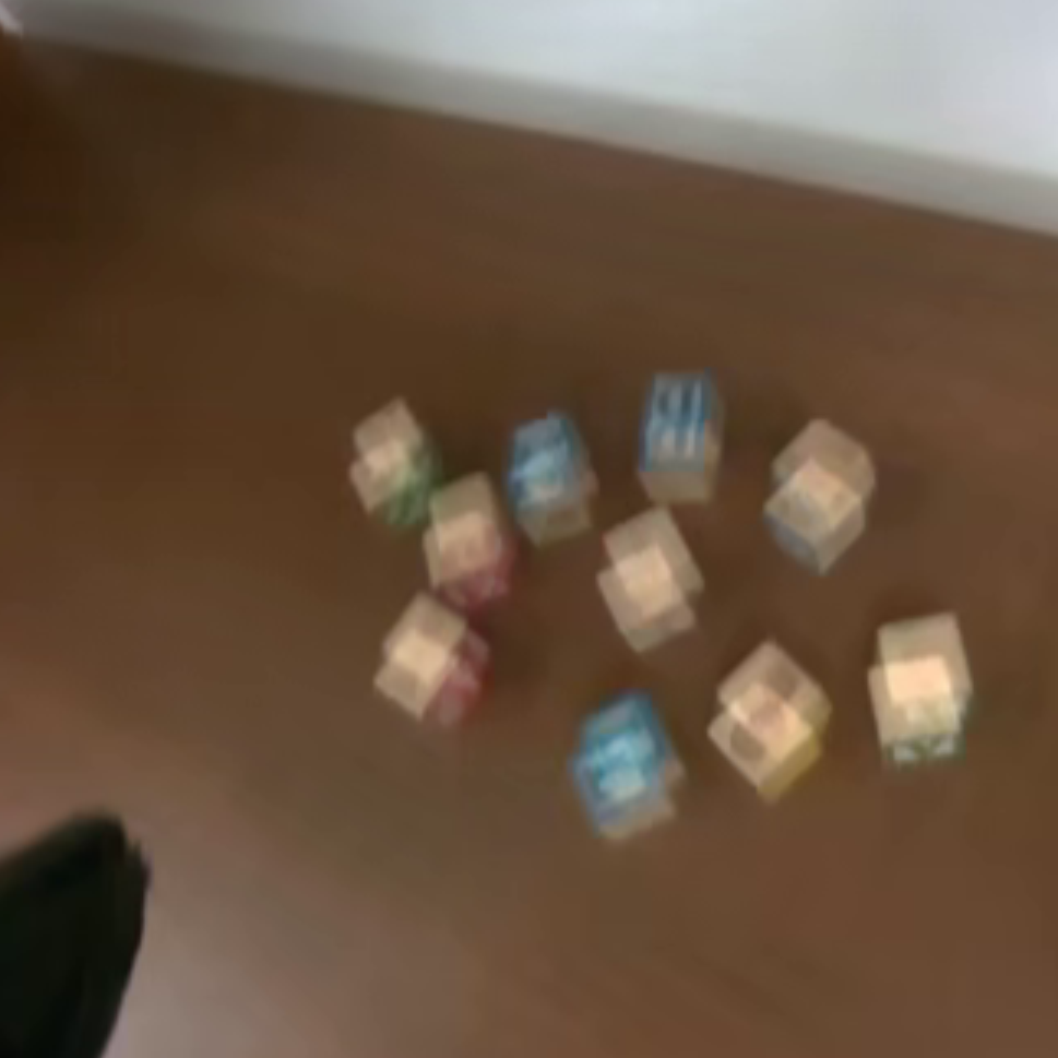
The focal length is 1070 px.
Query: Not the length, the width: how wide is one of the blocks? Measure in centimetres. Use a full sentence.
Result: The true width of one of the blocks is 4 cm.
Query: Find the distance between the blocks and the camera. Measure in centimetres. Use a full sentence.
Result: The estimated depth of the blocks from the camera is 45 cm.
